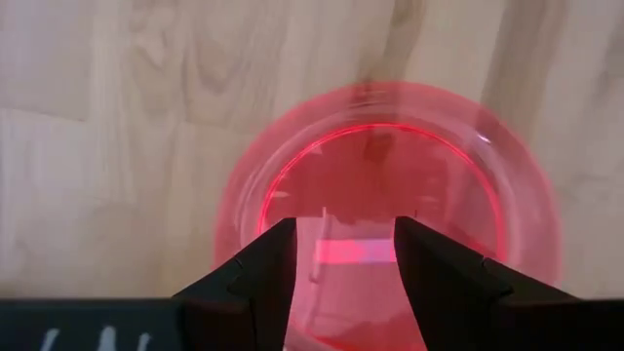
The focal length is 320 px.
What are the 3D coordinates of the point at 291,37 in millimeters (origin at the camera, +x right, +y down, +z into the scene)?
(-11, -66, 147)

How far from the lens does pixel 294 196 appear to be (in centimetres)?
15.7

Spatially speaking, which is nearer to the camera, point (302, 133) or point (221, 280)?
point (221, 280)

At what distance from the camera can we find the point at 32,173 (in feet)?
0.531

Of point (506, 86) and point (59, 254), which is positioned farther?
point (59, 254)

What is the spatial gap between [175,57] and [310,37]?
6.5 centimetres

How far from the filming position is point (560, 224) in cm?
15.8

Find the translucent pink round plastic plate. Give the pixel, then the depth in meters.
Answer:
(391, 195), 0.156 meters

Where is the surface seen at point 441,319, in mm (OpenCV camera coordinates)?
(29, 33, 73)

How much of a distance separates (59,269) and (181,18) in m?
0.148

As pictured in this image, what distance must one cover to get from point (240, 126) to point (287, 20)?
0.177ft

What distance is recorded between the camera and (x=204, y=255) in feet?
0.545

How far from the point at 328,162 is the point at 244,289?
101mm

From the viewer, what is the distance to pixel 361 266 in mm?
161

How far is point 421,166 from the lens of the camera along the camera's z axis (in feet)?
0.504

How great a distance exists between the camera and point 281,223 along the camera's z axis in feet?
0.321

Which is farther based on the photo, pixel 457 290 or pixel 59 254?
pixel 59 254

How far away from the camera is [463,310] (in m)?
0.063
